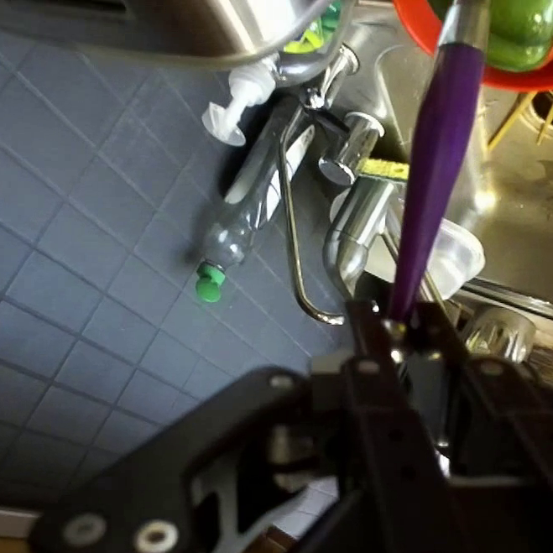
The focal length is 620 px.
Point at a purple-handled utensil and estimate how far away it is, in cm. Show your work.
Pixel: (440, 132)
Edge pixels: (413, 142), (464, 155)
Size in the image = √((464 - 413)² + (155 - 142)²) = 53 px
Physical size ≈ 1.2 cm
Depth = focal length × physical size / size in the image = 620 × 1.2 / 53 = 14.0 cm
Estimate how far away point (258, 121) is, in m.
0.710
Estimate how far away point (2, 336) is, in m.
0.514
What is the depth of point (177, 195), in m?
0.641
